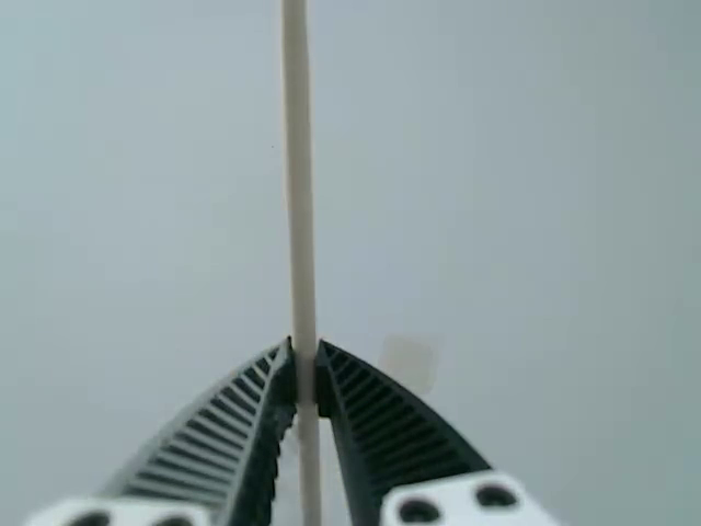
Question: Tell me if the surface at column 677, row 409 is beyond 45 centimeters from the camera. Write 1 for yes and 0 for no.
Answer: 1

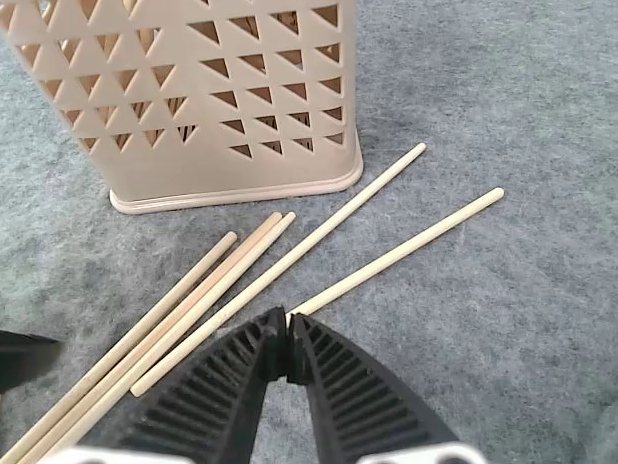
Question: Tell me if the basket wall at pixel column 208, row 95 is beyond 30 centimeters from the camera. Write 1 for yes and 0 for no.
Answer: 0

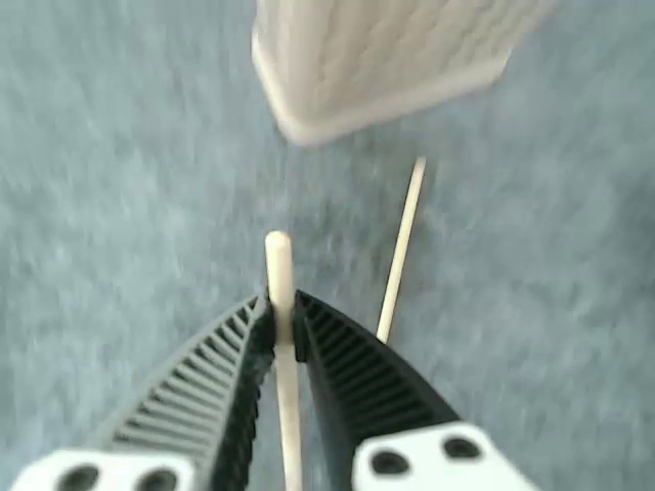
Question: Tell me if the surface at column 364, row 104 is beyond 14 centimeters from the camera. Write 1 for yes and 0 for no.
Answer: 1

